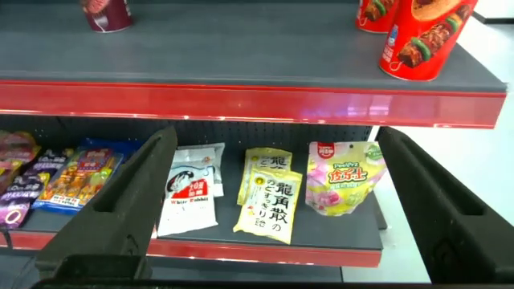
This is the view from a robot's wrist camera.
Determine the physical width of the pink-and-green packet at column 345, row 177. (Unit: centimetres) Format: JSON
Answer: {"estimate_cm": 16.1}
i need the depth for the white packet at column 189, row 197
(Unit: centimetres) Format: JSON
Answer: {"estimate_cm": 64.3}
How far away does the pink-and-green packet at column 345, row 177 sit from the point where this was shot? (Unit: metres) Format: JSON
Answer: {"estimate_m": 0.568}
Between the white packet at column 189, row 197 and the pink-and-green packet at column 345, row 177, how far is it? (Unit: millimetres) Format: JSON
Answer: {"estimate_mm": 366}
